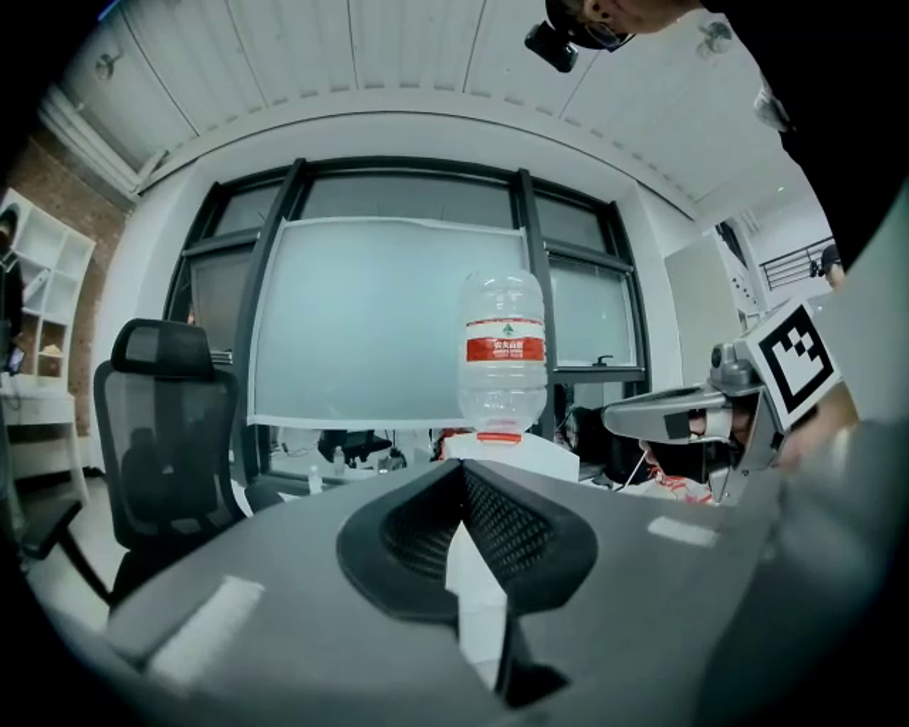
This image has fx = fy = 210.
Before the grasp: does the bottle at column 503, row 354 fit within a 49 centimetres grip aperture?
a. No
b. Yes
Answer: b. Yes
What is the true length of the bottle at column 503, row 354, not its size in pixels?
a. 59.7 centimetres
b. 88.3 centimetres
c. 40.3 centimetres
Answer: c. 40.3 centimetres
